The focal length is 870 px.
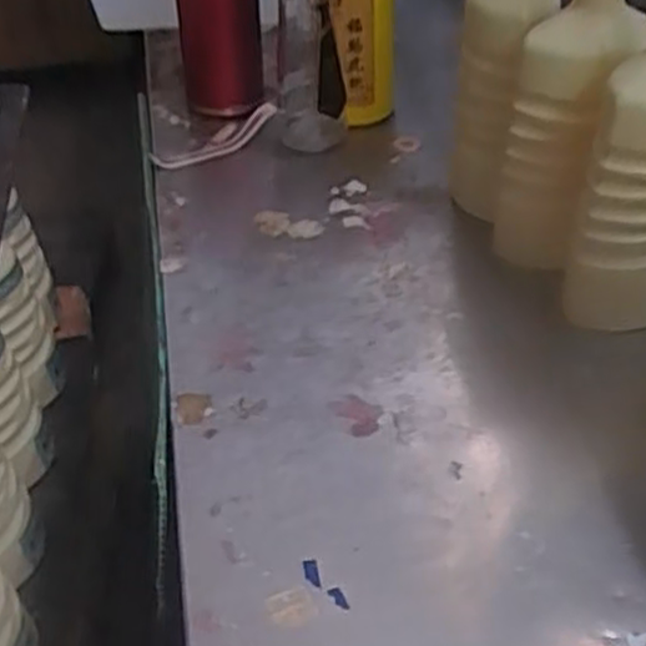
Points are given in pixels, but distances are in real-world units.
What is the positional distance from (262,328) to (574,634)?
309mm

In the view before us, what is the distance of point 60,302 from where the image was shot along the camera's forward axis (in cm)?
109.2

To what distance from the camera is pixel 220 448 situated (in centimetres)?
55.0

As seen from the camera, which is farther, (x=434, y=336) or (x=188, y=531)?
(x=434, y=336)

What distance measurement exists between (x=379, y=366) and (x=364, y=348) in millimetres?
23

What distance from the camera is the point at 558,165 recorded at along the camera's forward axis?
0.634m

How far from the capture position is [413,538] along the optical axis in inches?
19.26

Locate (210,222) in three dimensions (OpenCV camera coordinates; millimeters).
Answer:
(-97, -85, 759)

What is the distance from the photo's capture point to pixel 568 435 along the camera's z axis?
55.2 centimetres

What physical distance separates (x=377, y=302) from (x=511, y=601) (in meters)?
0.276

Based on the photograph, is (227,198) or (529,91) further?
(227,198)

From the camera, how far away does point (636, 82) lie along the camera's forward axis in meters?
0.544

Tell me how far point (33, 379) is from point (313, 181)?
1.116 feet

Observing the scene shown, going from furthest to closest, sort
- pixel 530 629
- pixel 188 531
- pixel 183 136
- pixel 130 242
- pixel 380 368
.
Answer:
pixel 130 242, pixel 183 136, pixel 380 368, pixel 188 531, pixel 530 629

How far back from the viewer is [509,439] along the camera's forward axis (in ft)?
1.805

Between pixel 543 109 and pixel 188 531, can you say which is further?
pixel 543 109

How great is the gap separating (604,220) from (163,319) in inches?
12.28

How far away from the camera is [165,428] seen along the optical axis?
55.2 cm

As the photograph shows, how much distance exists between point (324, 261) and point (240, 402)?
0.585 ft

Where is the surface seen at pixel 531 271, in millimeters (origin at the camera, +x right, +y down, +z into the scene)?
(165, -40, 693)

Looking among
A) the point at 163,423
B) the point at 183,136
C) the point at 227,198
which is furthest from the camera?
the point at 183,136

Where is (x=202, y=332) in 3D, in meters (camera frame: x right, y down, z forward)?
(-0.088, 0.008, 0.641)

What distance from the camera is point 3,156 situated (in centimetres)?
81.2
